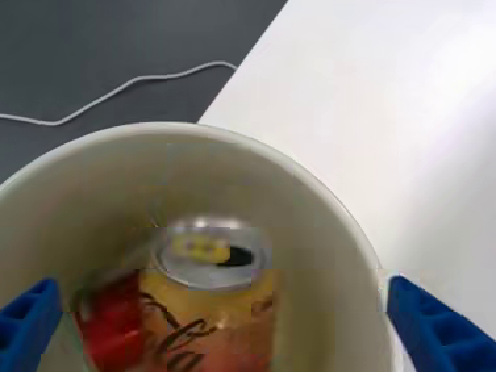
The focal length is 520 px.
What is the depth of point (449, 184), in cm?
50.8
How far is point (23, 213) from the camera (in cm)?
25.1
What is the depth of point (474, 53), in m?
0.563
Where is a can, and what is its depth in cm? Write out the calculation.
Location: (209, 305)
Edges: (145, 348), (271, 348)
Apparent size = 271 - 145 = 126 px
Actual size: about 8.5 cm
Distance = focal length * actual size / apparent size = 520 * 8.5 / 126 = 35.1 cm
